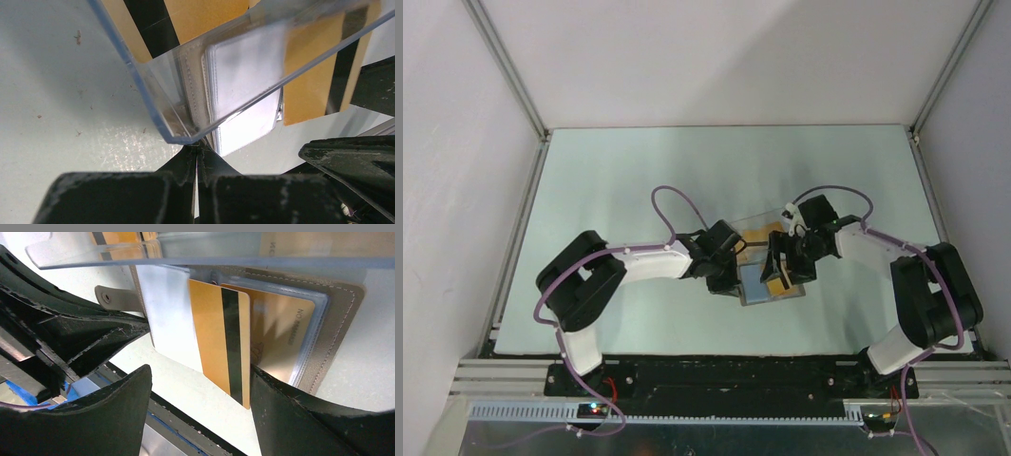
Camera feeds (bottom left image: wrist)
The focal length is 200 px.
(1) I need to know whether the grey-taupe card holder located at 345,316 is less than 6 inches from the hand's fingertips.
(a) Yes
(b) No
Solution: a
